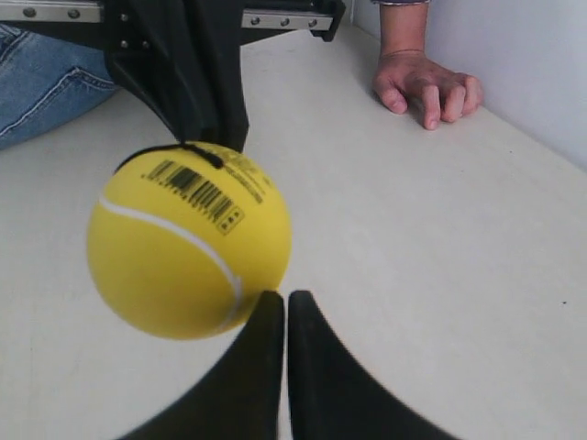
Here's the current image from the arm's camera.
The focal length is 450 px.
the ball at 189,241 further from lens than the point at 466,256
no

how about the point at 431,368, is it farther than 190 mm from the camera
yes

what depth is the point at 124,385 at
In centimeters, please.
approximately 25.1 cm

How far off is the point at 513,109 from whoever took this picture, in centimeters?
approximately 49.1 cm

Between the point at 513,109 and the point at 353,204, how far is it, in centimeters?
approximately 23.8 cm

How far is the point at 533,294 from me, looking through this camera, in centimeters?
approximately 30.0 cm

